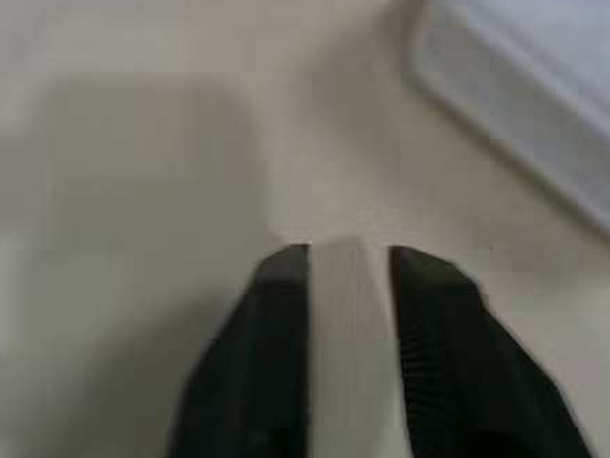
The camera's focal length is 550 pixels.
[request] Please determine whether the point at (182, 423) is closer to the camera than the point at (179, 86). Answer yes or no.
[reply] yes
[request] does the point at (189, 107) exceed 200 millimeters in distance from the camera
Answer yes or no.
[reply] no
[request] Tell me the distance from the camera to the point at (466, 294). Use millimetres. Leave out the unit.
[reply] 77
